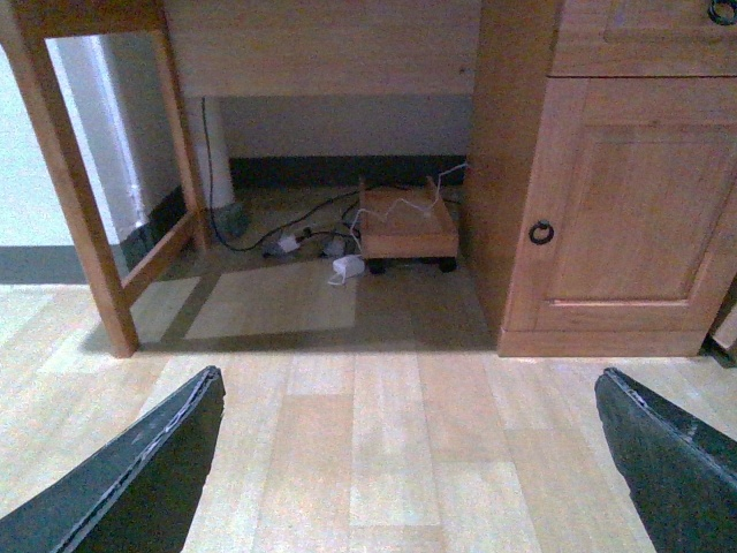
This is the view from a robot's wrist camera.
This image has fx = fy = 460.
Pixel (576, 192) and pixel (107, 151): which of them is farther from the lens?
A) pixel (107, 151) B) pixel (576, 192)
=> A)
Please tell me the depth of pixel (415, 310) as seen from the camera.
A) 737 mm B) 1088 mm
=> B)
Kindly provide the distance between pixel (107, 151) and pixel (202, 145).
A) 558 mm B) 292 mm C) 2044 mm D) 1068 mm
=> B)
